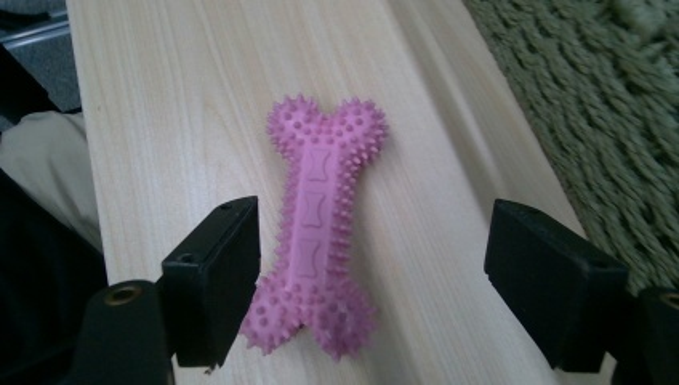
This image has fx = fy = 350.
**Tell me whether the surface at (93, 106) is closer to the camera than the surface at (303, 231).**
No

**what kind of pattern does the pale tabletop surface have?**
It has a light wood-grain pattern.

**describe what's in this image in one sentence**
A pink spiky bone-shaped toy lies on a light wood-grain surface between two black gripper jaws, with a green woven textile at the upper right.

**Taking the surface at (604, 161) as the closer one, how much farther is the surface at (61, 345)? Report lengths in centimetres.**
8.2 centimetres

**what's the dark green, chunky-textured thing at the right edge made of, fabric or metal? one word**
Fabric

